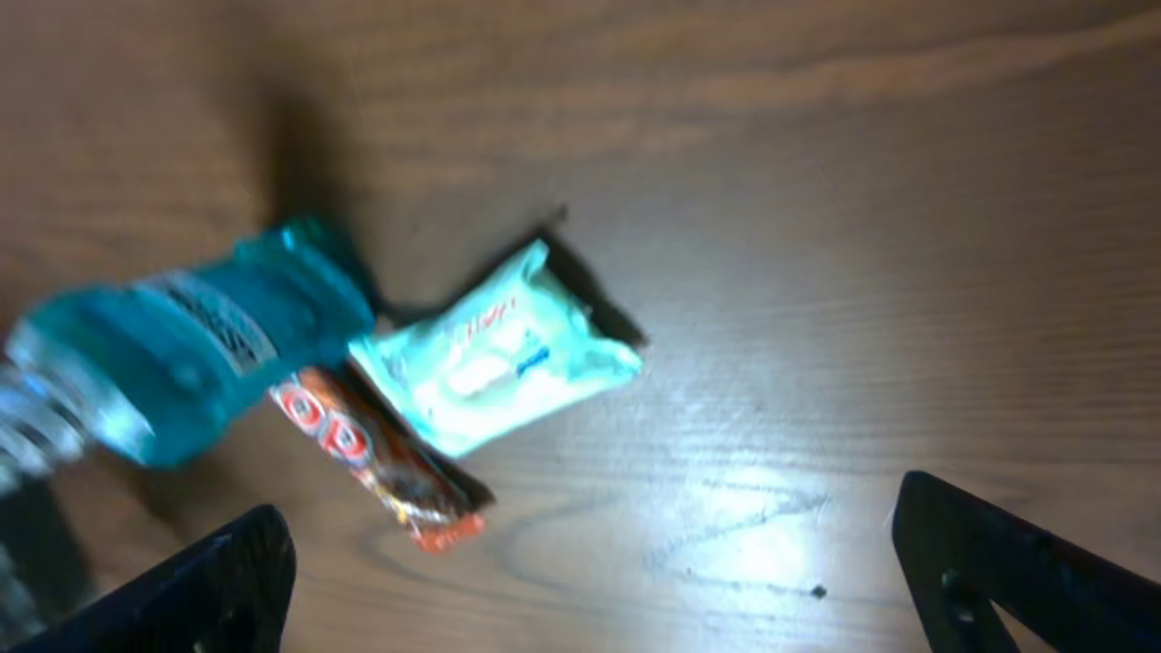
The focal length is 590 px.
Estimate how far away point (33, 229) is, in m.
0.36
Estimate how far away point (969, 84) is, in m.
0.22
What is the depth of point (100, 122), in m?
0.32
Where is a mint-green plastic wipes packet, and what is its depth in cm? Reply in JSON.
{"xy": [490, 365], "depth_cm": 27.5}
